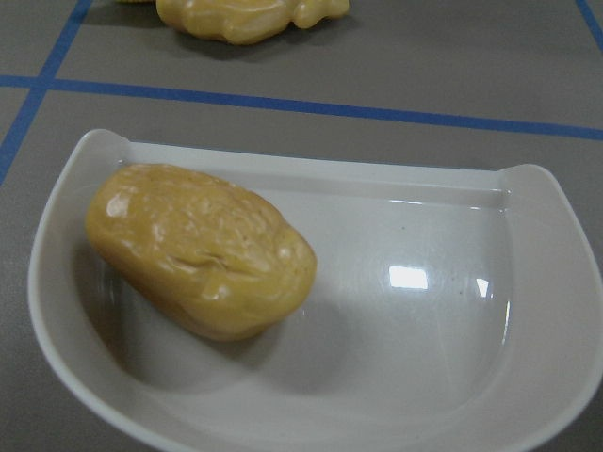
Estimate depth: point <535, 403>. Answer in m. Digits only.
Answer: 0.177
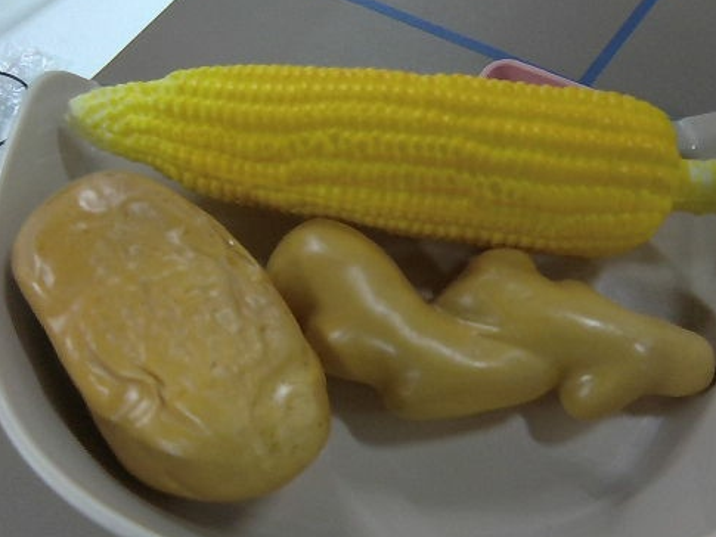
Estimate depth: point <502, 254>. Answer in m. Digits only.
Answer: 0.182
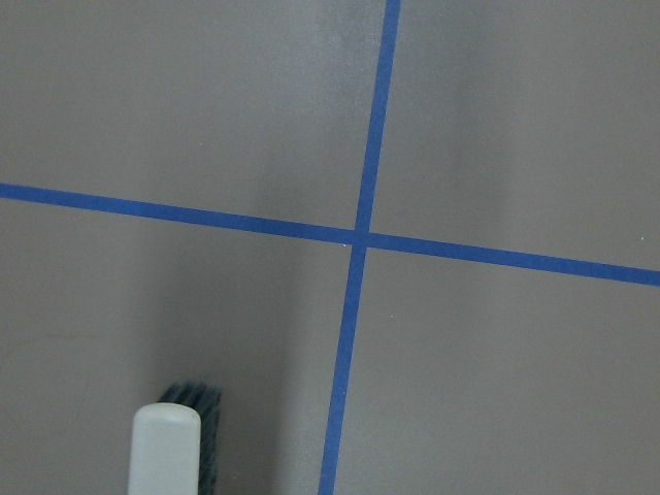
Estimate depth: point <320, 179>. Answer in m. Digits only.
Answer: 0.324
